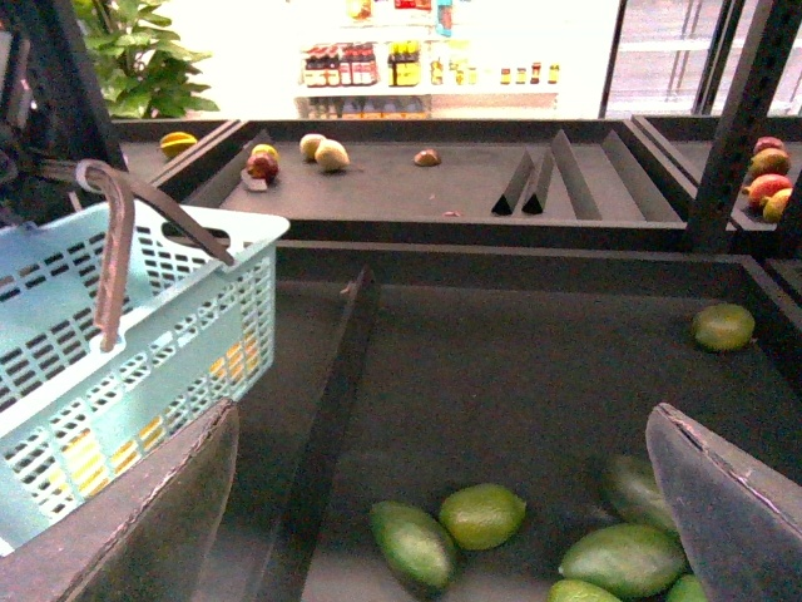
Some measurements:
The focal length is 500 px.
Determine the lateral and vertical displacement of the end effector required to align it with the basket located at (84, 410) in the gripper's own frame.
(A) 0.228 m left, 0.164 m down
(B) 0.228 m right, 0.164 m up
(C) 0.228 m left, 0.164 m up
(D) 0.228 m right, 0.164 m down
(A)
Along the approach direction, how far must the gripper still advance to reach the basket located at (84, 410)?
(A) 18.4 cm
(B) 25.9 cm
(A)
